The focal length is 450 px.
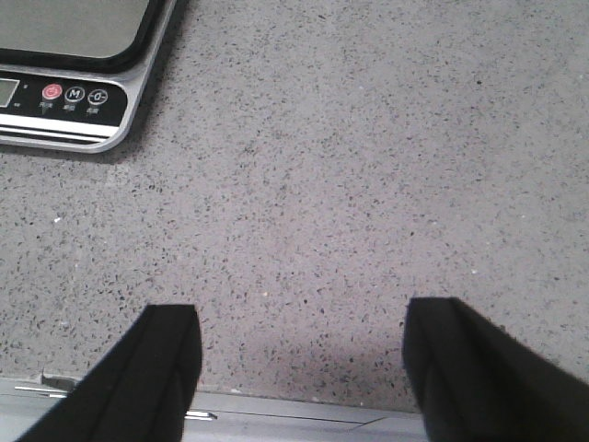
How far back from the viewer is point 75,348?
23.2cm

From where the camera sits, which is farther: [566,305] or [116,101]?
[116,101]

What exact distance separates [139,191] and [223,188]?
50 millimetres

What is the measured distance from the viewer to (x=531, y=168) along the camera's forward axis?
11.33 inches

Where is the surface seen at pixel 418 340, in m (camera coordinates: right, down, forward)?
(0.027, 0.028, 0.098)

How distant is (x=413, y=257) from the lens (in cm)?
25.8

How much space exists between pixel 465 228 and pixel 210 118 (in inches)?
6.91

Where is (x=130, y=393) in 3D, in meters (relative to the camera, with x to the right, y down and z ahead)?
(-0.027, 0.031, 0.077)

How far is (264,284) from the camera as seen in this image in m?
0.25

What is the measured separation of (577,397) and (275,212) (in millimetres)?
210

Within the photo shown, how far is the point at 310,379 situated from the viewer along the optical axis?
0.23 m

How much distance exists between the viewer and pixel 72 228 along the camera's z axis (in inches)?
10.37

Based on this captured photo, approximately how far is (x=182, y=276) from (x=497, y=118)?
22.8cm

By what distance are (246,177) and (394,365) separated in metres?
0.14

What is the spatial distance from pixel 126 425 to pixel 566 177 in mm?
296

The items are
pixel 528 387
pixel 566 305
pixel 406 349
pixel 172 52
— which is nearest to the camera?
pixel 528 387

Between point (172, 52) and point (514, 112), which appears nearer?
point (514, 112)

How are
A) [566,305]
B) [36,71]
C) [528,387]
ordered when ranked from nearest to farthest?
[528,387] → [566,305] → [36,71]

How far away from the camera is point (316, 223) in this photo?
267mm

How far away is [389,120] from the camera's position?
0.999ft

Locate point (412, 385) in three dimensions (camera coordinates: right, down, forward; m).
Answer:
(0.027, 0.039, 0.101)

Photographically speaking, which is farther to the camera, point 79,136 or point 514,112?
point 514,112

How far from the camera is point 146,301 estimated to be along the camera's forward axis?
24.4 cm
